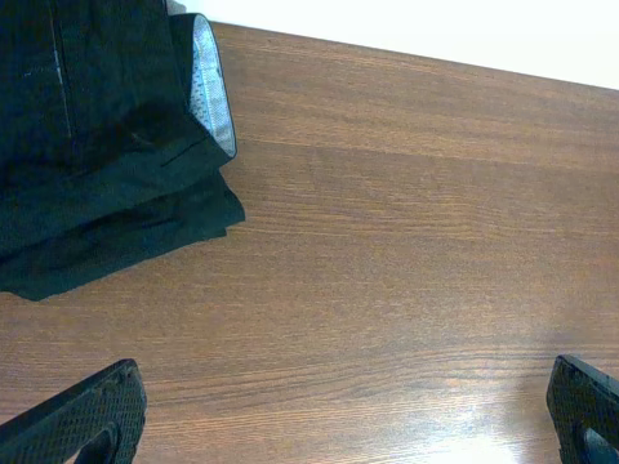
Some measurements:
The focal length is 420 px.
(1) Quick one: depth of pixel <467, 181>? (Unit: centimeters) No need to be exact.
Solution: Around 52 cm.
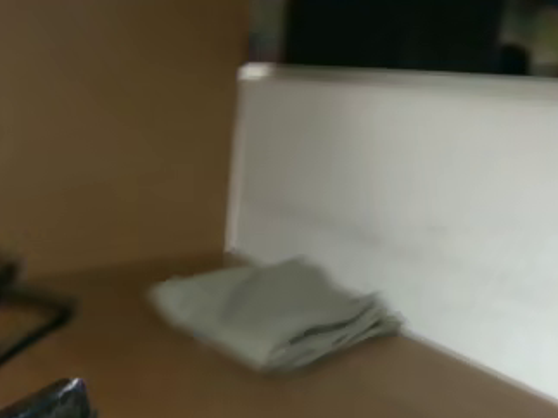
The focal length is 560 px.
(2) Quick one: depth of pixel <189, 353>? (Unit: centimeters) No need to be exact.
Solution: Around 74 cm.
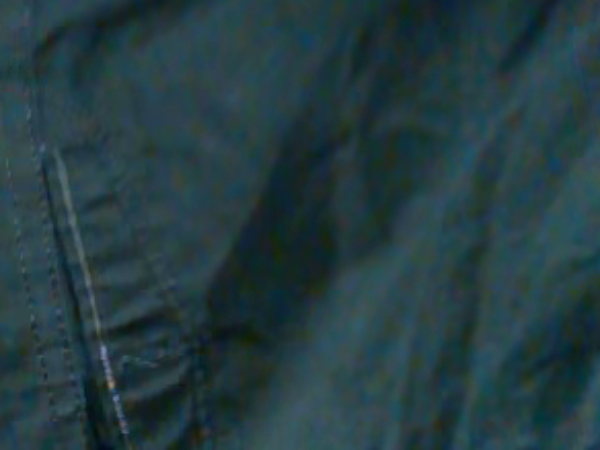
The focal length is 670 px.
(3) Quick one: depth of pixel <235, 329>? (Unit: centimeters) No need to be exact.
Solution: Around 24 cm.
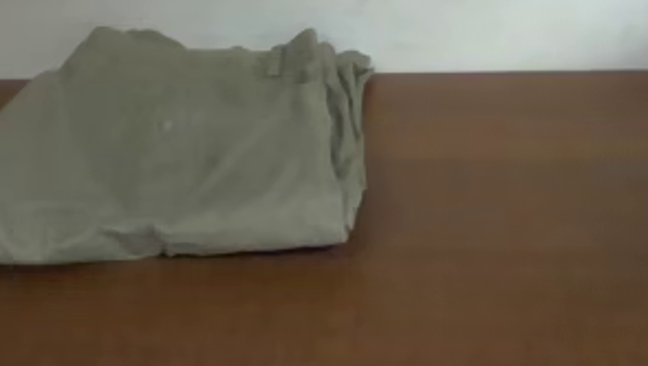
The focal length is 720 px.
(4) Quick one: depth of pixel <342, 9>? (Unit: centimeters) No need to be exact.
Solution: Around 61 cm.
